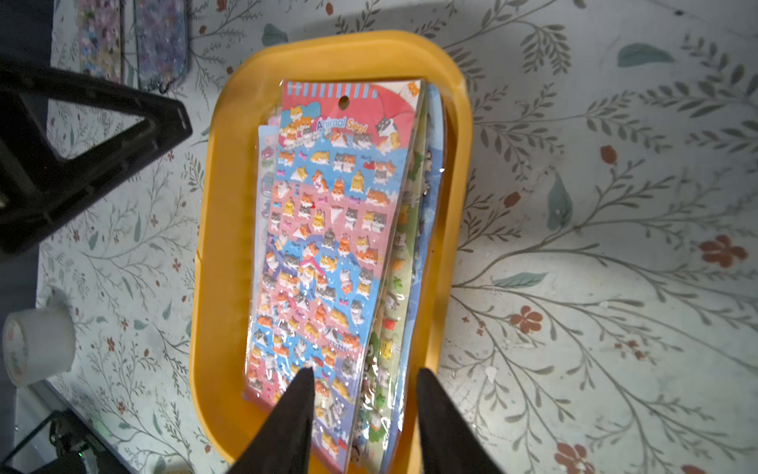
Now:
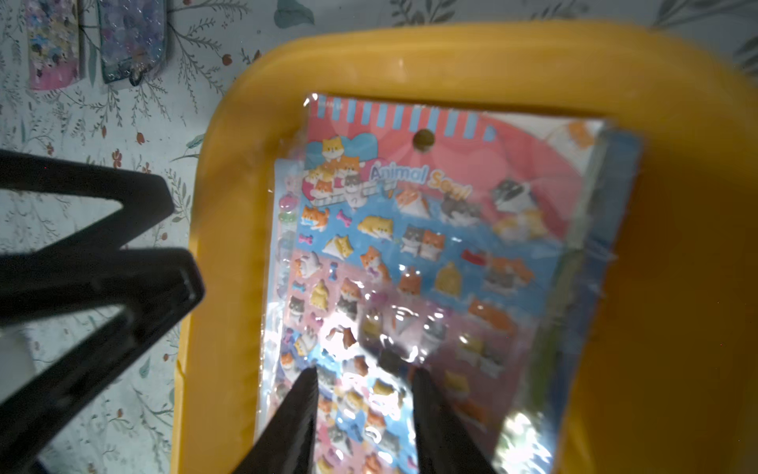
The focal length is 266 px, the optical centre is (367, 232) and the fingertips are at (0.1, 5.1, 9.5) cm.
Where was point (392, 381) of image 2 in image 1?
[330, 253]
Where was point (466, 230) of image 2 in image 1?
[365, 150]
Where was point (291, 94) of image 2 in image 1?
[267, 82]
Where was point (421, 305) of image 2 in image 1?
[344, 200]
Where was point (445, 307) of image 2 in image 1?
[356, 198]
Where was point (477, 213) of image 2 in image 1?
[369, 139]
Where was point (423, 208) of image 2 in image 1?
[344, 142]
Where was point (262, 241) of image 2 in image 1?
[251, 182]
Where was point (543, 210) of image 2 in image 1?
[399, 132]
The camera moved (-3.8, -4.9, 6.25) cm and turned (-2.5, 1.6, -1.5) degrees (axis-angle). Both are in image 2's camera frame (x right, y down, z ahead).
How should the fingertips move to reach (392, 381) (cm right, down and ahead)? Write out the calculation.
Match in image 1: (330, 253)
Lens distortion: small
Corrected for the turn = (330, 253) rotated by (2.5, -1.6, 1.5) degrees = (322, 240)
Shift in y = 240 − 381 = -141 px
Pixels from centre = 240 − 232 = 8 px
Depth = (focal length × move down − pixels from centre × move ahead) / shift = (266 × (-4.9) − 8 × 6.25) / (-141) = (-1303.4 − 50) / (-141) = -1353.4 / (-141) = 9.6 cm
Right of the camera ≈ 0.9 cm
Down from the camera ≈ 5.0 cm
Offset = (right, down, depth) − fingertips = (0.9, 5.0, 9.6) − (0.1, 5.1, 9.5) = (0.8, -0.1, 0.1) cm
Would closing now pinch that exact spot? yes
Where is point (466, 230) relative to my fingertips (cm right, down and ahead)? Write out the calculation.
Match in image 1: (365, 150)
Lens distortion: small
Corrected for the turn = (365, 150) rotated by (2.5, -1.6, 1.5) degrees = (360, 137)
Shift in x = 360 − 466 = -106 px
Pixels from centre = 360 − 367 = -7 px
Depth = (focal length × move right − pixels from centre × move ahead) / shift = (266 × (-3.8) − (-7) × 6.25) / (-106) = (-1010.8 − (-43.75)) / (-106) = -967.05 / (-106) = 9.1 cm
Right of the camera = (x − centre x) × depth / focal length = (466 − 367) × 9.1 / 266 = 3.4 cm
Down from the camera = (y − centre y) × depth / focal length = (230 − 232) × 9.1 / 266 = -0.1 cm
Offset = (right, down, depth) − fingertips = (3.4, -0.1, 9.1) − (0.1, 5.1, 9.5) = (3.3, -5.2, -0.4) cm
Would closing now pinch that exact spot? no
